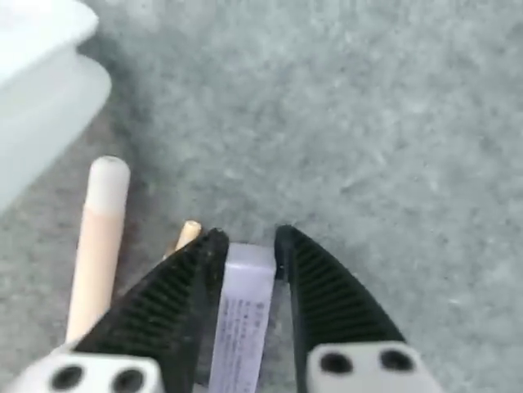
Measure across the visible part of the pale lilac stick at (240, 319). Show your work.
True size: about 1.6 cm
Edge pixels: (217, 316), (267, 323)
Apparent size = sqrt((267 - 217)^2 + (323 - 316)^2) = 50 px
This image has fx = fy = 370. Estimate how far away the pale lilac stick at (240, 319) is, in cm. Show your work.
Distance = focal length * true size / apparent size = 370 * 1.6 / 50 = 11.8 cm
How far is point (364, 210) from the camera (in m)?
0.122
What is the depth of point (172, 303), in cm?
9.4
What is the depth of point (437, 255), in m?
0.125
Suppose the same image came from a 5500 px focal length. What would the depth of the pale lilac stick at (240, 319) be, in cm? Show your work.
Distance = focal length * true size / apparent size = 5500 * 1.6 / 50 = 176.0 cm
